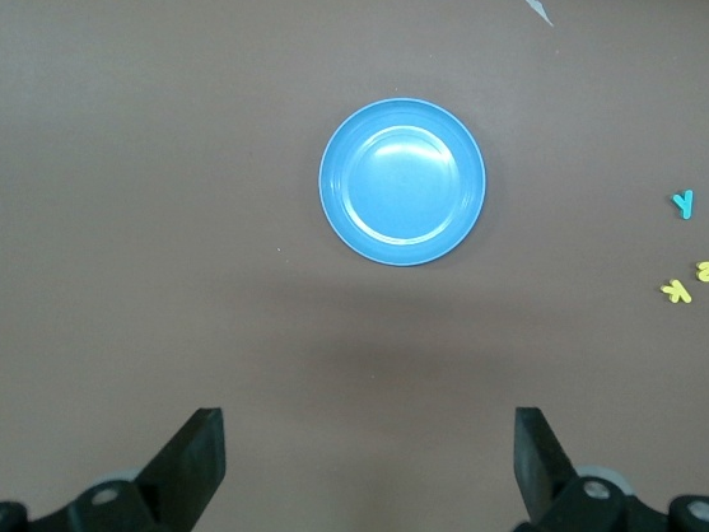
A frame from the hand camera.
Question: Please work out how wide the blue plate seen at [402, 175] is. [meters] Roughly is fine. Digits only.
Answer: 0.20

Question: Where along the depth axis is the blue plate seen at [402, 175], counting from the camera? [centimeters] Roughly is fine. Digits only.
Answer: 60

